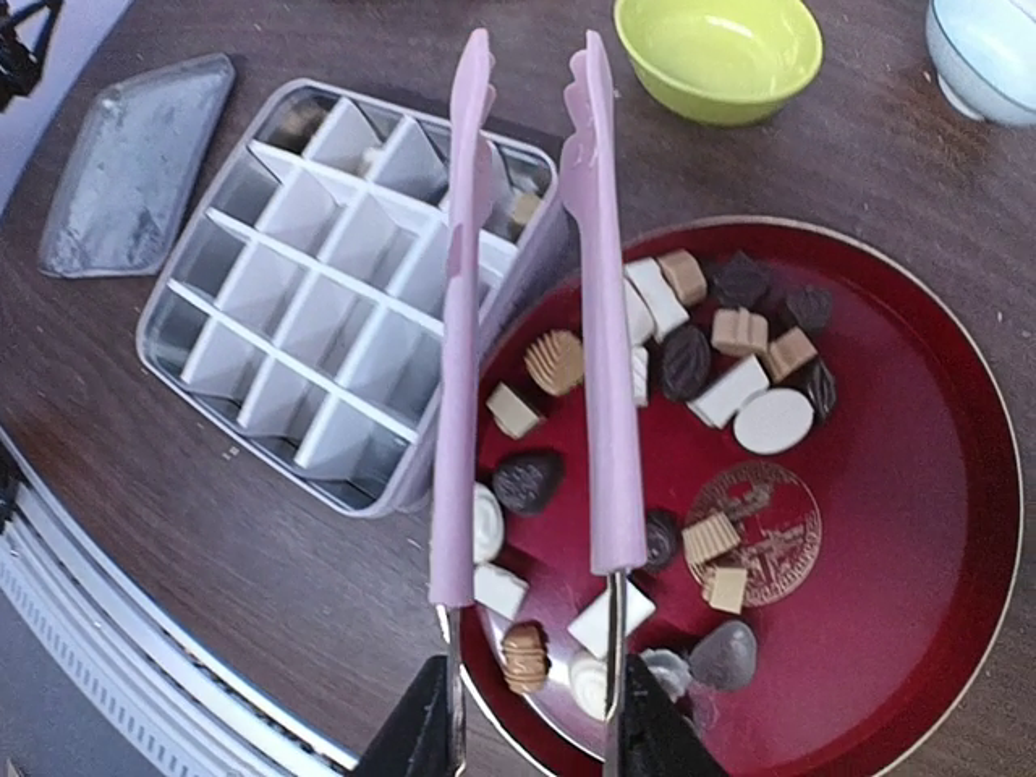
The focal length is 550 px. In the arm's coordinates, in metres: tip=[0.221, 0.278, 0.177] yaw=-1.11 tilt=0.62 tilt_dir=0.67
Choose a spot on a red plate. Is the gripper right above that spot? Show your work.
Red plate: pixel (883, 534)
Going straight down, the gripper lands at: (585, 562)
Gap right in the picture ≈ 0.154 m
Gap up in the picture ≈ 0.003 m
Picture right, in the arm's axes = (cos(yaw), sin(yaw)) = (cos(-1.11), sin(-1.11)) = (0.445, -0.896)
Picture up, in the arm's axes = (-sin(yaw), cos(yaw)) = (0.896, 0.445)
Move = gap right × picture right + gap up × picture up = 0.154 × (0.445, -0.896) + 0.003 × (0.896, 0.445) = (0.071, -0.137) m
Target = tip + move = (0.221, 0.278) + (0.071, -0.137) = (0.292, 0.141) m
Length of the move = √(0.071² + (-0.137)²) = 0.154 m
Lined up (within 0.02 m)? 0.154 ≥ 0.02, so no
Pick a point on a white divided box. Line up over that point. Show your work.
White divided box: pixel (293, 316)
Going straight down, the gripper lands at: (585, 562)
Gap right in the picture ≈ -0.129 m
Gap up in the picture ≈ 0.114 m
Picture right, in the arm's axes = (cos(yaw), sin(yaw)) = (cos(-1.11), sin(-1.11)) = (0.445, -0.896)
Picture up, in the arm's axes = (-sin(yaw), cos(yaw)) = (0.896, 0.445)
Move = gap right × picture right + gap up × picture up = -0.129 × (0.445, -0.896) + 0.114 × (0.896, 0.445) = (0.045, 0.166) m
Target = tip + move = (0.221, 0.278) + (0.045, 0.166) = (0.266, 0.444) m
Length of the move = √(0.045² + 0.166²) = 0.172 m
Lined up before moving (within 0.02 m)? 0.172 ≥ 0.02, so no
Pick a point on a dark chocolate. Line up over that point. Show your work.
Dark chocolate: pixel (738, 282)
Going straight down, the gripper lands at: (585, 562)
Gap right in the picture ≈ 0.079 m
Gap up in the picture ≈ 0.128 m
Picture right, in the arm's axes = (cos(yaw), sin(yaw)) = (cos(-1.11), sin(-1.11)) = (0.445, -0.896)
Picture up, in the arm's axes = (-sin(yaw), cos(yaw)) = (0.896, 0.445)
Move = gap right × picture right + gap up × picture up = 0.079 × (0.445, -0.896) + 0.128 × (0.896, 0.445) = (0.150, -0.014) m
Target = tip + move = (0.221, 0.278) + (0.150, -0.014) = (0.371, 0.264) m
Length of the move = √(0.150² + (-0.014)²) = 0.151 m
Lined up before moving (within 0.02 m)? 0.151 ≥ 0.02, so no
